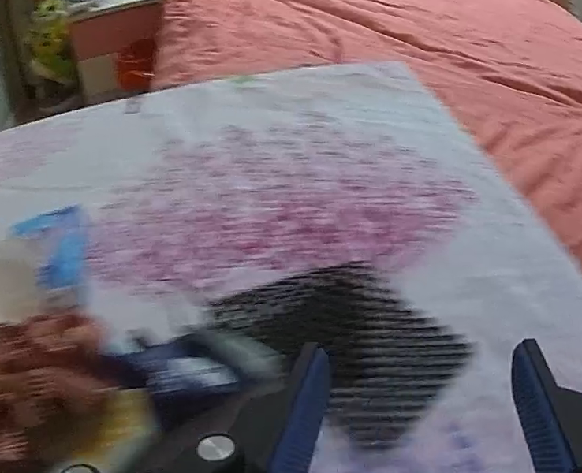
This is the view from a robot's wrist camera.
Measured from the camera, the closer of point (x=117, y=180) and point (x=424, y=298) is point (x=424, y=298).
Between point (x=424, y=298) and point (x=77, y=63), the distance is 79.3 in.
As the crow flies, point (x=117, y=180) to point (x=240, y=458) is 12.2 in.
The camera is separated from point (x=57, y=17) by 69.2 in.
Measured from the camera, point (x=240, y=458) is 3.1 in away.
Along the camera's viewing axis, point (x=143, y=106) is 17.2 in out.
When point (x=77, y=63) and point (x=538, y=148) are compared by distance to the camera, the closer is point (x=538, y=148).
